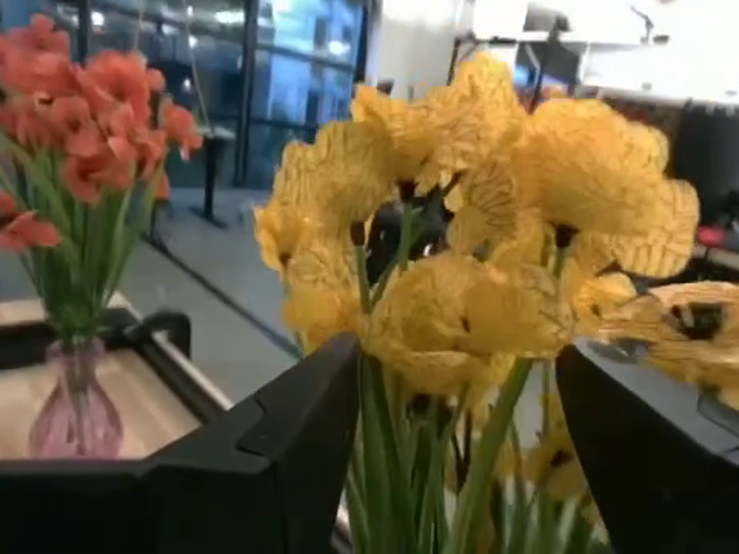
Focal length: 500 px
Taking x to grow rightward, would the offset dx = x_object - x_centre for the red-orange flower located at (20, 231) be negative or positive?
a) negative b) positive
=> a
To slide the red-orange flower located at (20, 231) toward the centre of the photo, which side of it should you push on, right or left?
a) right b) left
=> b
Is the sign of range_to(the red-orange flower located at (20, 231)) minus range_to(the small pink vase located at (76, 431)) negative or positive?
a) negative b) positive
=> a
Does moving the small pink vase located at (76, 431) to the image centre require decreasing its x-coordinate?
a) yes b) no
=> b
